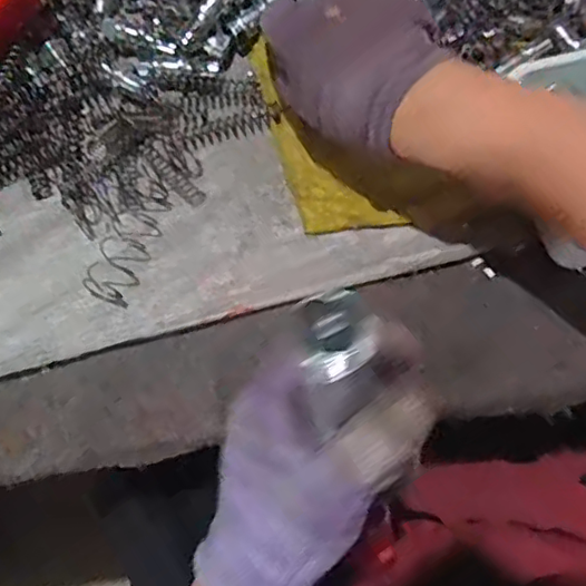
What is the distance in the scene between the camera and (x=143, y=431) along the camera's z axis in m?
0.347

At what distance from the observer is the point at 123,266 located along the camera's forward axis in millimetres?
375

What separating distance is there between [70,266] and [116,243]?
1.21 inches

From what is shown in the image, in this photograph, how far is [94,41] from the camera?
41.4 centimetres

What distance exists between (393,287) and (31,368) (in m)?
0.215

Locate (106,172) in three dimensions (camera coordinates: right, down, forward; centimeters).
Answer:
(-11.8, -7.7, 39.9)

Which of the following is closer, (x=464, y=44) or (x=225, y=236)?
(x=225, y=236)

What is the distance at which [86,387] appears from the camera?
0.354m

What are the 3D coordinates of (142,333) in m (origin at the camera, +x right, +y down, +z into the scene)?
(-0.087, 0.023, 0.361)

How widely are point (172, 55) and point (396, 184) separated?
0.166 m

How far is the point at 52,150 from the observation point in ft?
1.293

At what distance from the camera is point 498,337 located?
38.6cm

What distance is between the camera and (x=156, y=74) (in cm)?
41.5

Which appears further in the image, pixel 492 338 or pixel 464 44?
pixel 464 44

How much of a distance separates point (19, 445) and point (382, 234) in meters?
0.242

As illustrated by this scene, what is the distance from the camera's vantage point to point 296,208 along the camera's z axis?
40.1cm

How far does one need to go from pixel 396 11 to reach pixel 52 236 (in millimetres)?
229

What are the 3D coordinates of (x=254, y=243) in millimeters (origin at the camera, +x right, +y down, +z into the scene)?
(-24, -30, 391)

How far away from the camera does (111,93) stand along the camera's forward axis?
1.349 feet

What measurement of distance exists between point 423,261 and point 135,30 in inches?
9.42

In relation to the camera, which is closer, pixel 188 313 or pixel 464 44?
pixel 188 313
